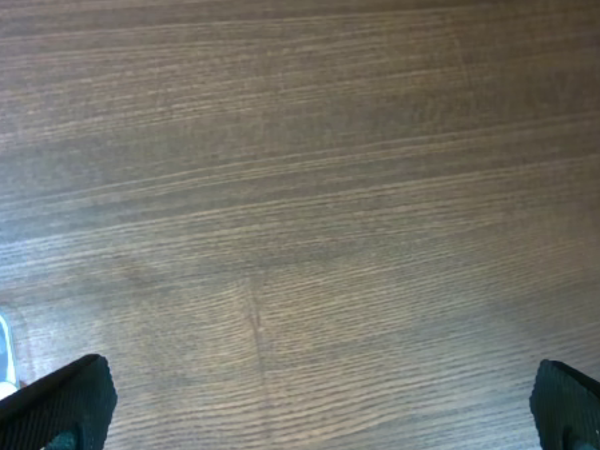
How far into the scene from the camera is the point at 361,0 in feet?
0.97

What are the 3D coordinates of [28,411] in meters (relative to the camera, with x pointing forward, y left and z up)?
(0.071, 0.043, -0.030)

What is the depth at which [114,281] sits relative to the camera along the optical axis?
0.849 feet

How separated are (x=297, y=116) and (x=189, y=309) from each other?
0.14 meters

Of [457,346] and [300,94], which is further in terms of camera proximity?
[300,94]

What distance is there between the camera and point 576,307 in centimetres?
26.8

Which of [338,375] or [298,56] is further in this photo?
[298,56]

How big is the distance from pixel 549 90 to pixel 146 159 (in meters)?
0.27

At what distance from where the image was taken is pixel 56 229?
0.26 metres

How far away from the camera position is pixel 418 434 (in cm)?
25.2

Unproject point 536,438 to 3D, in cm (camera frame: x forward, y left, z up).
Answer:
(25.4, -14.3, -12.9)

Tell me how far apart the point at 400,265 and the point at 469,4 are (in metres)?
0.19

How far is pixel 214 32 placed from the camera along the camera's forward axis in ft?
0.94

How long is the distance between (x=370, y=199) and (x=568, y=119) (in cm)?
15.2

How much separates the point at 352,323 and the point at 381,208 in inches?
2.89

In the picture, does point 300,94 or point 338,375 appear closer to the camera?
point 338,375

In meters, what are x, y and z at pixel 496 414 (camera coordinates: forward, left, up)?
(0.256, -0.119, -0.115)

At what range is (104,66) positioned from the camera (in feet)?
0.92

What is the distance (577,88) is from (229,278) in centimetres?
27.1

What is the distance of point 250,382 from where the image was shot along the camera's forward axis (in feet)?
0.83

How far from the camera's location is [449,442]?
0.828ft
